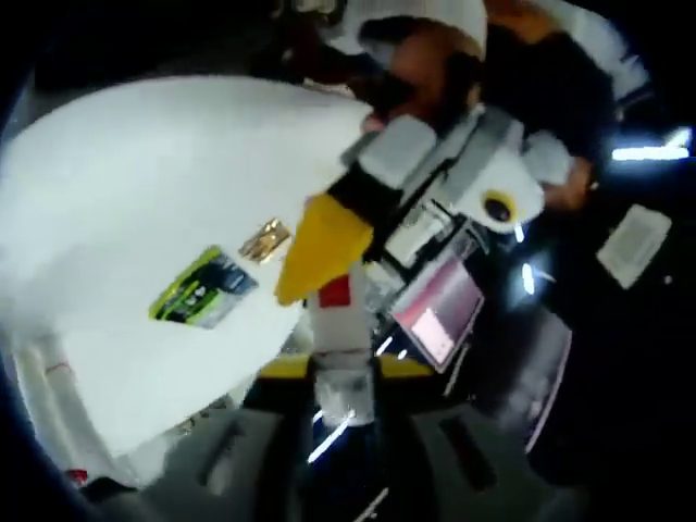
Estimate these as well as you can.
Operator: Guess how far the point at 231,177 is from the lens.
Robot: The depth is 0.163 m.
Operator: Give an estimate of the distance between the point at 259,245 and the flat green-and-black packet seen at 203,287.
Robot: Around 0.088 m.
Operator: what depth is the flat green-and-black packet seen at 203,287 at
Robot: Close to 0.231 m.
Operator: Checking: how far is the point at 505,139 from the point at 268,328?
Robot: I get 0.623 m.
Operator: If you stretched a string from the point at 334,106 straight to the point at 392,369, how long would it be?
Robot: About 0.211 m apart.
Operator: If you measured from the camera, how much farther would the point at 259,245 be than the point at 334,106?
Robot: Roughly 0.092 m.
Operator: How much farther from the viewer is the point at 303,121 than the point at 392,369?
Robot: Close to 0.081 m.
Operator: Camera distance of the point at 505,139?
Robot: Estimated at 0.086 m.
